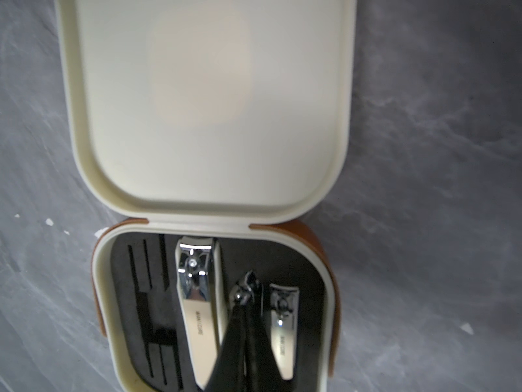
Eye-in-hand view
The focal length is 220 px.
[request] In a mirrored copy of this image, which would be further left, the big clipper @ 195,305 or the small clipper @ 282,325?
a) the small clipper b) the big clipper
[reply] a
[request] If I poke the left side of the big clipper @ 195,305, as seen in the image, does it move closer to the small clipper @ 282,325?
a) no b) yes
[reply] b
